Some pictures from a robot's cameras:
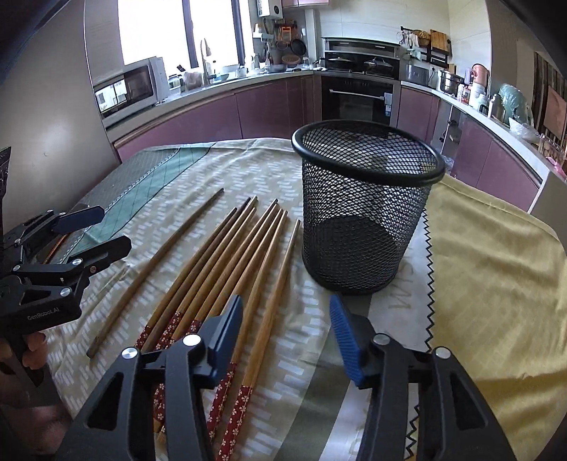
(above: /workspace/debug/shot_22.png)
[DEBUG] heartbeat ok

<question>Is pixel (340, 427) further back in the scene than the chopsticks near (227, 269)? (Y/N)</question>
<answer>N.</answer>
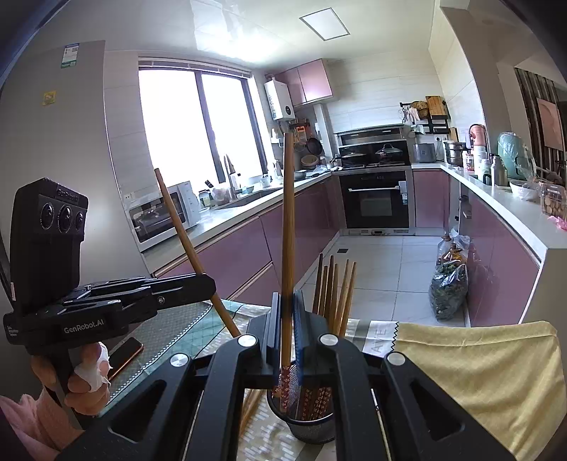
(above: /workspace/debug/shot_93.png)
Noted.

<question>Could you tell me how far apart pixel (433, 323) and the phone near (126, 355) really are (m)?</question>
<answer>About 1.478 m.</answer>
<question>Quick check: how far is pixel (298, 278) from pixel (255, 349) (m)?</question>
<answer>About 1.688 m.</answer>
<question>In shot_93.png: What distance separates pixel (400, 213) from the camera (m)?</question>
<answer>About 2.117 m.</answer>
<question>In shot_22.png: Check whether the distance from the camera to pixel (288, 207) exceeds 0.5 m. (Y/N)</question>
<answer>N.</answer>
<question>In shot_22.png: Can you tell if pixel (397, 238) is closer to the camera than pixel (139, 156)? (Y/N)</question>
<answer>Y.</answer>
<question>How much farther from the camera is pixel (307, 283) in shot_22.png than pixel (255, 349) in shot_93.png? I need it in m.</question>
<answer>0.081 m.</answer>
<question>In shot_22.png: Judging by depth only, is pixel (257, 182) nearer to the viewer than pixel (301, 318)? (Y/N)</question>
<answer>N.</answer>
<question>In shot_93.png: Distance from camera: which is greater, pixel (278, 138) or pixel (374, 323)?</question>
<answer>Pixel (278, 138).</answer>
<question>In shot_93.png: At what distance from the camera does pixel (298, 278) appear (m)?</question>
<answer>About 1.745 m.</answer>
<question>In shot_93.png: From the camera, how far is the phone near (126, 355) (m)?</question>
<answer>About 0.373 m.</answer>
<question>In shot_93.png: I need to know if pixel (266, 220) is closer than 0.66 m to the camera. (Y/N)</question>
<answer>N.</answer>
